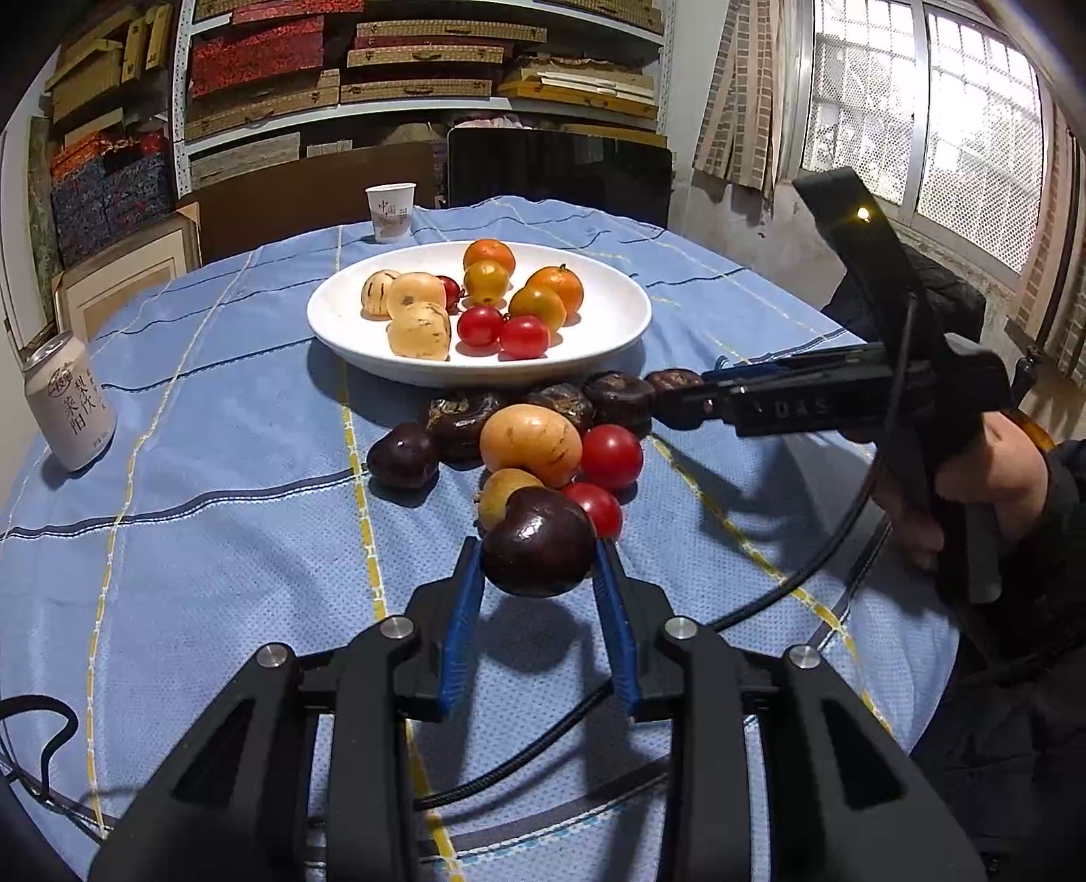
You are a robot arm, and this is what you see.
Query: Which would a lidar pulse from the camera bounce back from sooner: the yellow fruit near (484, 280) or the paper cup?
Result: The yellow fruit
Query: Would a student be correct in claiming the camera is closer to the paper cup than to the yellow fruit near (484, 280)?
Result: No
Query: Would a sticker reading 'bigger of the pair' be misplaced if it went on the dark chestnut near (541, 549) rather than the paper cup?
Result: Yes
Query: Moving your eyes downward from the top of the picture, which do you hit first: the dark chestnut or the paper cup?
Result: The paper cup
